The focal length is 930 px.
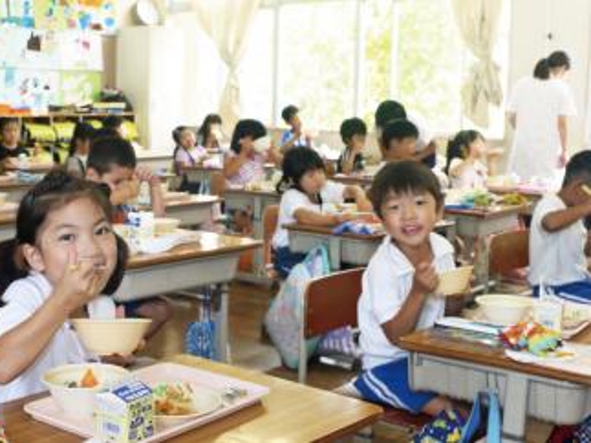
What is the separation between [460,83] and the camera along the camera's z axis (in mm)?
9146

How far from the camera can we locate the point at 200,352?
384 centimetres

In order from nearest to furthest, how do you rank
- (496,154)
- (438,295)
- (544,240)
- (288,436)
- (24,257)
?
(288,436) < (24,257) < (438,295) < (544,240) < (496,154)

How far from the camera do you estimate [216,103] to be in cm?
1127

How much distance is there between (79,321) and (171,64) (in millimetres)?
9708

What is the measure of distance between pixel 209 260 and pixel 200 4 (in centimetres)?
755

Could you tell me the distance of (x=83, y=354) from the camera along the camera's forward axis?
208 centimetres

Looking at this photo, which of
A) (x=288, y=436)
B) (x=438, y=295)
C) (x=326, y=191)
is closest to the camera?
(x=288, y=436)

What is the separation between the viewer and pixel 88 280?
1.75 meters

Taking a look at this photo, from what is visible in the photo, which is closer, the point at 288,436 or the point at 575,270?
the point at 288,436

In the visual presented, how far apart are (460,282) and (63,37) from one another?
351 inches

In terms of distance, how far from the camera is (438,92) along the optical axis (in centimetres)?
930

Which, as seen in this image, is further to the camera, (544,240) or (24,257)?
(544,240)

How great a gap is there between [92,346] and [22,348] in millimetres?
159

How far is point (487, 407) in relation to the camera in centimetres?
229

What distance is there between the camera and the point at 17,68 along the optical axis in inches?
395

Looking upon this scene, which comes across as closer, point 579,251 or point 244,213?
point 579,251

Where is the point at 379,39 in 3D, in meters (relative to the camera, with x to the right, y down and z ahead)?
(0.85, -1.85, 9.60)

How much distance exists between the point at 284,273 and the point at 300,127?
4138 millimetres

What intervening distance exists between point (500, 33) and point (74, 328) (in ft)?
24.7

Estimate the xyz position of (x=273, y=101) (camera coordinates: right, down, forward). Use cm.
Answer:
(-25, -137, 1069)

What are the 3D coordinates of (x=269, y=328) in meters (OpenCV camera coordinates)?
(-0.12, 0.50, 4.33)

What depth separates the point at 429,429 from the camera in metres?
2.34
